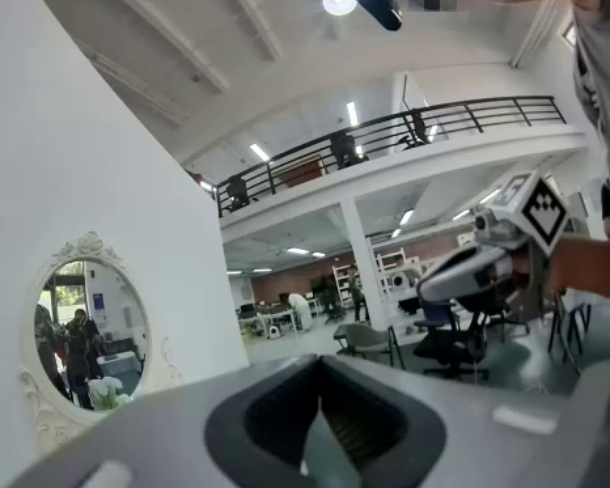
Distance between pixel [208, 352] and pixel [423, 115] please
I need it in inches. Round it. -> 181
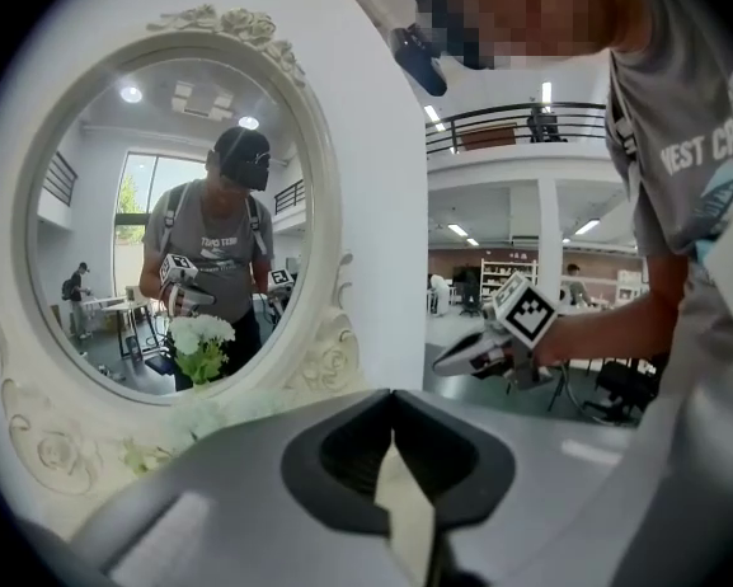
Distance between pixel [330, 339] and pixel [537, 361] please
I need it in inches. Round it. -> 14
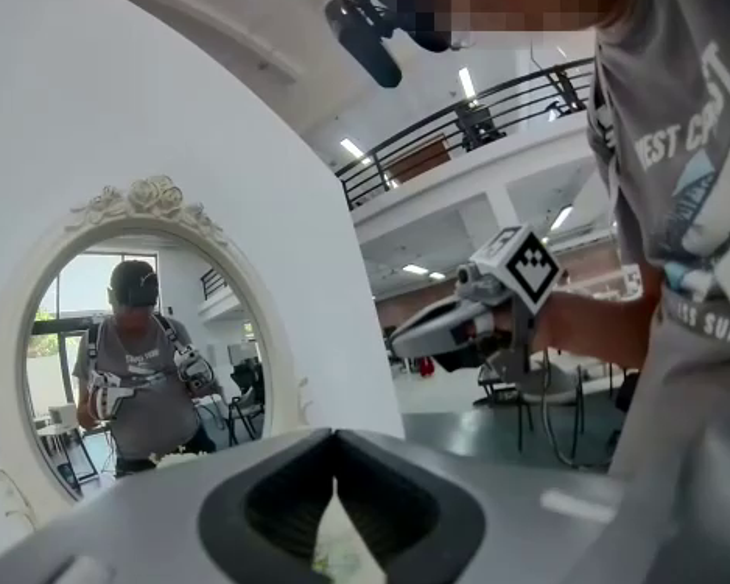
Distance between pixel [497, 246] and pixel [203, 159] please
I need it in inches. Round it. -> 24
